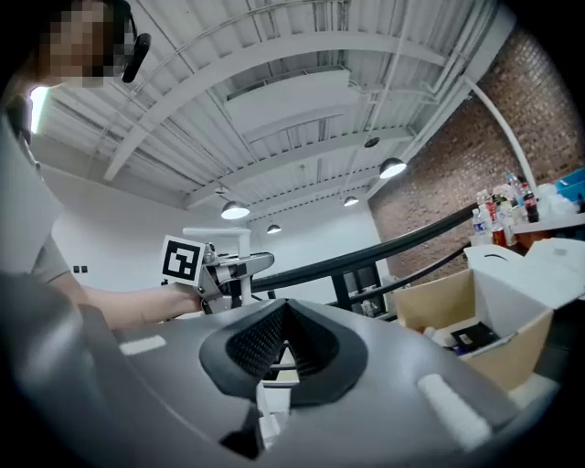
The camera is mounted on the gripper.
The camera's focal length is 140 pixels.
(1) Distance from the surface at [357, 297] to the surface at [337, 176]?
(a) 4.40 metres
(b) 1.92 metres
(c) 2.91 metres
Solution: a
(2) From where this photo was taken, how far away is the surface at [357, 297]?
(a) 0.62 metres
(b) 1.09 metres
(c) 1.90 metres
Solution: a
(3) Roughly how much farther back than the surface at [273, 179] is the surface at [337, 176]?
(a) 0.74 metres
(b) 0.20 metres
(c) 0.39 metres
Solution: a
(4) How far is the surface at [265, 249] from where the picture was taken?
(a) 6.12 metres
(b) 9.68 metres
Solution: a
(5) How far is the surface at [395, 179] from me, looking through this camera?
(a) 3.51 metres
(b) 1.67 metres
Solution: a
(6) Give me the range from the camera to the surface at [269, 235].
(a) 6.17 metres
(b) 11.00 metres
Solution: a
